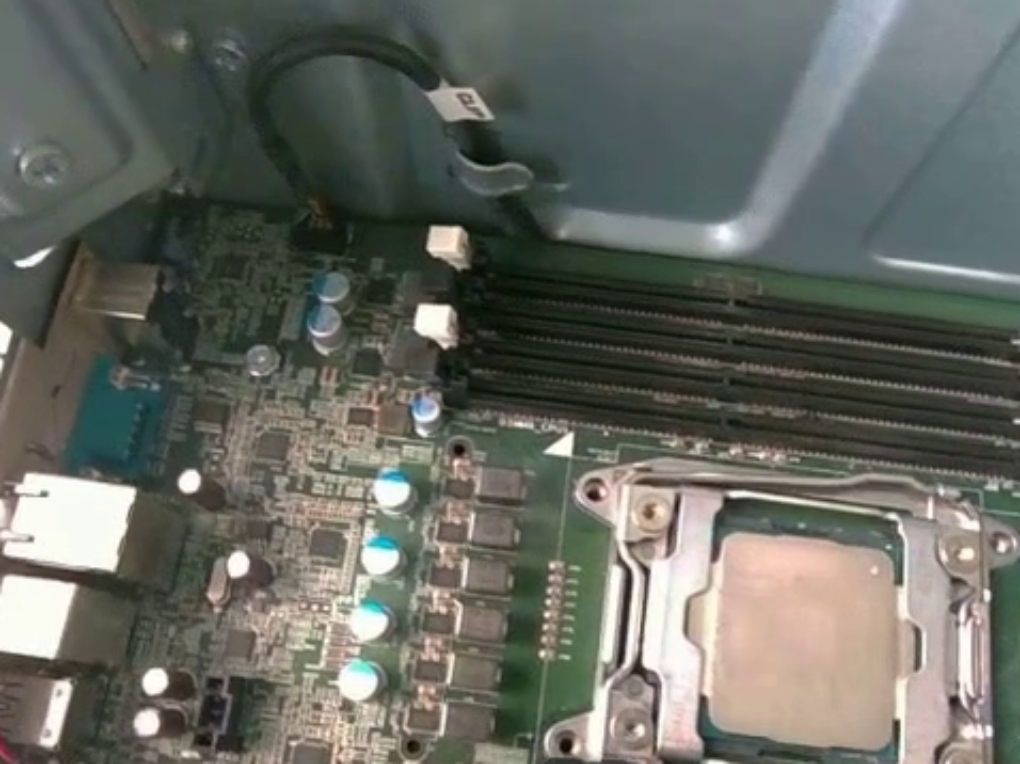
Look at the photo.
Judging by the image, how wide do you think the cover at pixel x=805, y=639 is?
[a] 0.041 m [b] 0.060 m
a
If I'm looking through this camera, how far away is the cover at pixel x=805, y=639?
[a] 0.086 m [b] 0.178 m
b
